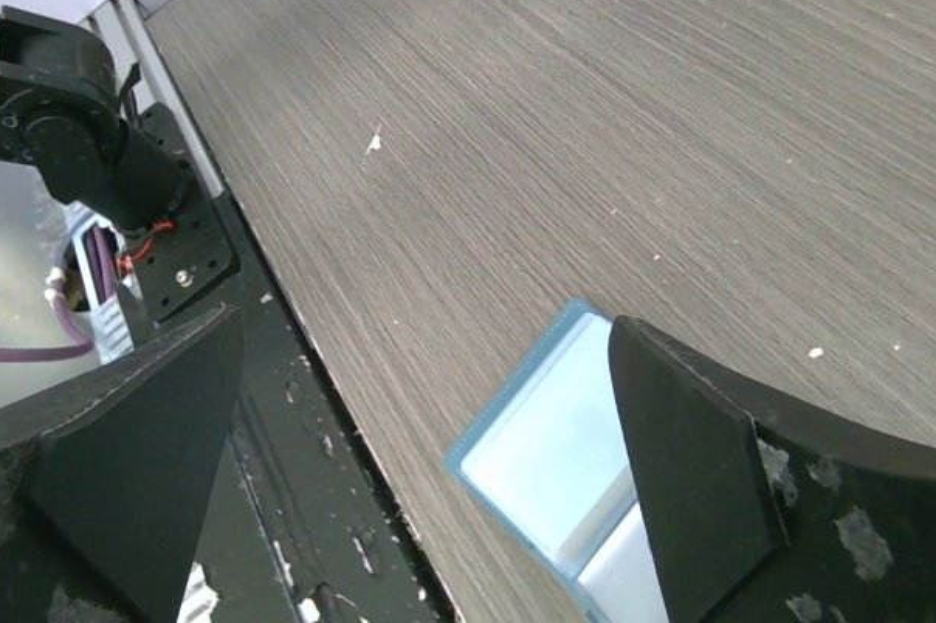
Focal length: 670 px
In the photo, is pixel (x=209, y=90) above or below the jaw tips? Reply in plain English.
In the photo, pixel (x=209, y=90) is above the jaw tips.

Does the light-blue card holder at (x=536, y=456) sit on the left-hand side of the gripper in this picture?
nope

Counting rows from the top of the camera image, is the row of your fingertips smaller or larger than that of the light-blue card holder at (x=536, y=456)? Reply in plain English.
The row number is smaller for the fingertips.

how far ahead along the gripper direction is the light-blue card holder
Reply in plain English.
3.6 centimetres from the fingertips.

